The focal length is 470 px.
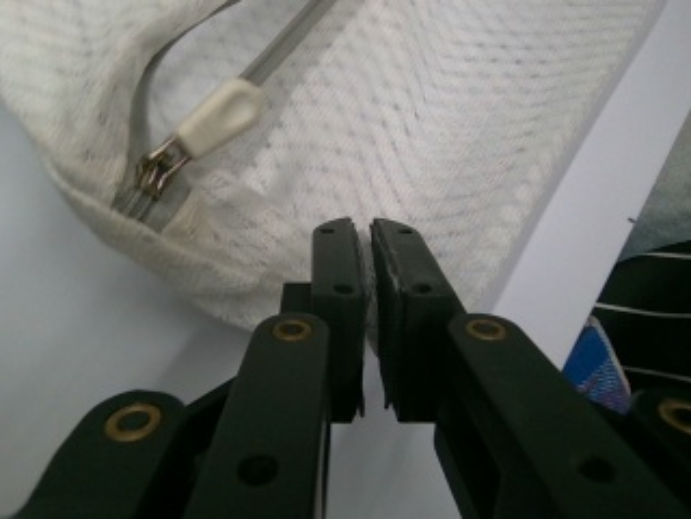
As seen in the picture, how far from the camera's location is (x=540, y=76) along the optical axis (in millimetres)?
157

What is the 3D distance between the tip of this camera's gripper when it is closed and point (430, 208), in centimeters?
3.7

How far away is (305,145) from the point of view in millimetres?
131

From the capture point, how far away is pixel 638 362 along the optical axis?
0.629 feet

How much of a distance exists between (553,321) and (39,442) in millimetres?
137

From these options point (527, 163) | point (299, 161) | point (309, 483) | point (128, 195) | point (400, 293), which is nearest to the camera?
point (309, 483)

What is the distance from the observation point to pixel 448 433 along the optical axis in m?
0.08

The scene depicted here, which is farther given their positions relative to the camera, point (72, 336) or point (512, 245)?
point (512, 245)

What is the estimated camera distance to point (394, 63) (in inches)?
5.68

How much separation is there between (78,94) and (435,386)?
4.04 inches

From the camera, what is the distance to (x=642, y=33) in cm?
17.1

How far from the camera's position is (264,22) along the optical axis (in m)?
0.14

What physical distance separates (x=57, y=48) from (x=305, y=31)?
0.07 m

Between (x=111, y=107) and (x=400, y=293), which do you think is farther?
(x=111, y=107)

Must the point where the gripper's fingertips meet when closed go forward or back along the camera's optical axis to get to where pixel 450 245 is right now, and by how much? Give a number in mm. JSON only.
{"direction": "forward", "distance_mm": 22}

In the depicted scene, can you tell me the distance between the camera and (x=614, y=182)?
0.15 m

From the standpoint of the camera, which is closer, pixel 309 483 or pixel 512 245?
pixel 309 483

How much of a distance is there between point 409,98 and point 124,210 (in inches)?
3.47

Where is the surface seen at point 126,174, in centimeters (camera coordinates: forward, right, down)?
(10.8, -5.1, -2.0)

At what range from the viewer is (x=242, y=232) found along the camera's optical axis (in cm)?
10.9

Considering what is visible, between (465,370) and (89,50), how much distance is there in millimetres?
112

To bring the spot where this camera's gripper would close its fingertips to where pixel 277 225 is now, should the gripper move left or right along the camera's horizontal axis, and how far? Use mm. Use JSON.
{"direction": "left", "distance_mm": 22}

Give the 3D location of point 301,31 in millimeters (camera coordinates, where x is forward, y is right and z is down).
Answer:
(138, -13, -68)

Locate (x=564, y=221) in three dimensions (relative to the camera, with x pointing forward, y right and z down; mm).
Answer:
(146, 67, -12)

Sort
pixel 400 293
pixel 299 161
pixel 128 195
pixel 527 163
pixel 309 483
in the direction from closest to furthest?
1. pixel 309 483
2. pixel 400 293
3. pixel 128 195
4. pixel 299 161
5. pixel 527 163

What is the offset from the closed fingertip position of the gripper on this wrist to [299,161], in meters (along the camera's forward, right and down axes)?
(0.013, -0.019, -0.034)

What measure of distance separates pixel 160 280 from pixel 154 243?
1.9 cm
